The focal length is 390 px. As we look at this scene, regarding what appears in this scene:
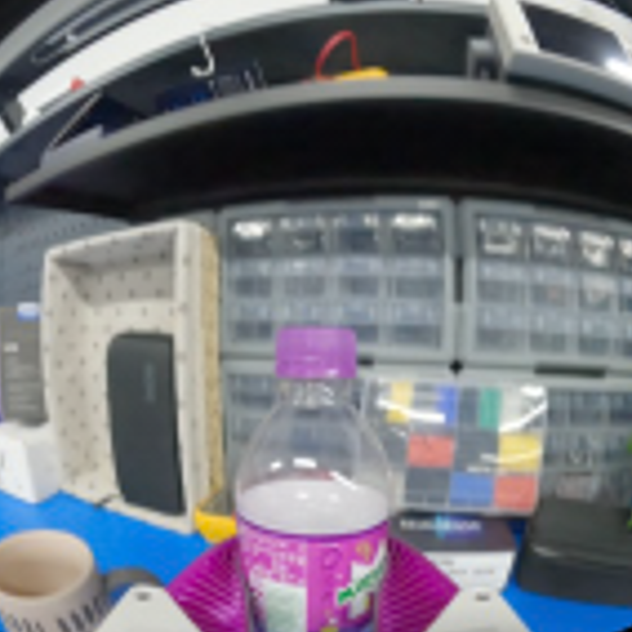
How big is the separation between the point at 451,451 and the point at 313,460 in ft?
0.948

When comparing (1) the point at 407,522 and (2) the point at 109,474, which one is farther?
(2) the point at 109,474

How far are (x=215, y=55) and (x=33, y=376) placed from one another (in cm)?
56.9

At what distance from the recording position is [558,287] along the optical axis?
14.63 inches

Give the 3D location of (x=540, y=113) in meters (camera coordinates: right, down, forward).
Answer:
(0.193, -0.187, 0.261)

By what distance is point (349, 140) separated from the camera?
402 millimetres

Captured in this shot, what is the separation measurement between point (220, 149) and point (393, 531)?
448 millimetres

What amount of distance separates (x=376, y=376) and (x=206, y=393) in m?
0.190

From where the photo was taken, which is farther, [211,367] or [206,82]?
[206,82]

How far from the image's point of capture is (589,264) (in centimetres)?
36.2

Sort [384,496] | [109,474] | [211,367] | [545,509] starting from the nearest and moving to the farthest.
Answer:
[384,496] < [545,509] < [211,367] < [109,474]

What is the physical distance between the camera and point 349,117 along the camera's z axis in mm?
340

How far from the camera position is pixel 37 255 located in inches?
30.88

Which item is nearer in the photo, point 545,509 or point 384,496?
point 384,496

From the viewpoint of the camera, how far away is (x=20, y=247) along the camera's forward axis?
0.810m

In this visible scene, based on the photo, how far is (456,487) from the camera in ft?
1.105

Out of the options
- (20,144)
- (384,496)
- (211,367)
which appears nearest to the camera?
(384,496)

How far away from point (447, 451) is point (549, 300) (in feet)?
0.663

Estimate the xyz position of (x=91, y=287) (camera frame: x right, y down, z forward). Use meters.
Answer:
(-0.326, -0.054, 0.502)

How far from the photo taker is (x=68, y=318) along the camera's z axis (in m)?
0.473

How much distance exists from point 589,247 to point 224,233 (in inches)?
17.12

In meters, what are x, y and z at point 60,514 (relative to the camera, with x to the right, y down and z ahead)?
(-0.337, 0.243, 0.376)

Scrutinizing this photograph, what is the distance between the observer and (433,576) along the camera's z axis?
99 millimetres
